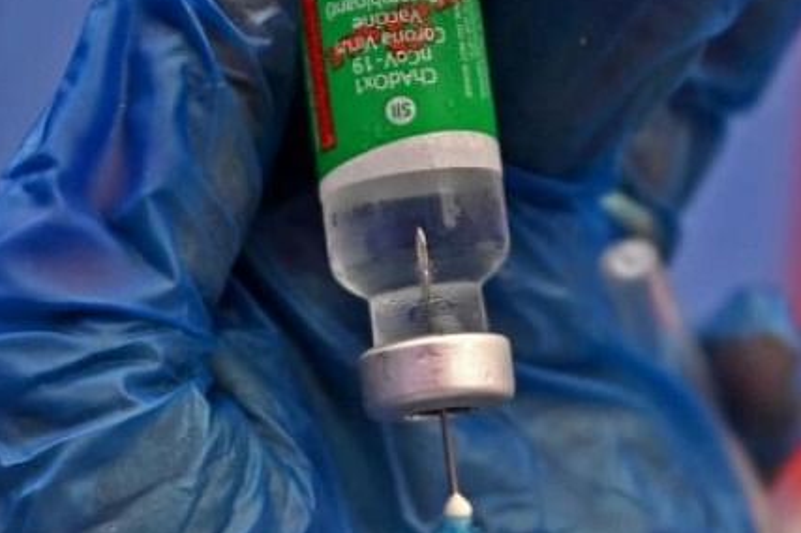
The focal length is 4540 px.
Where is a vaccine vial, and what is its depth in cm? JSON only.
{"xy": [402, 117], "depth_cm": 41.2}
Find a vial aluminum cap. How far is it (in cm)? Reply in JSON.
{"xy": [438, 374], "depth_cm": 41.1}
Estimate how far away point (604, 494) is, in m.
0.467
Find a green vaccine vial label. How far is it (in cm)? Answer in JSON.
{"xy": [394, 34], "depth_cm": 41.2}
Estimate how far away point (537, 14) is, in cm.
44.4
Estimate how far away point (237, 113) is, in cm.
42.6
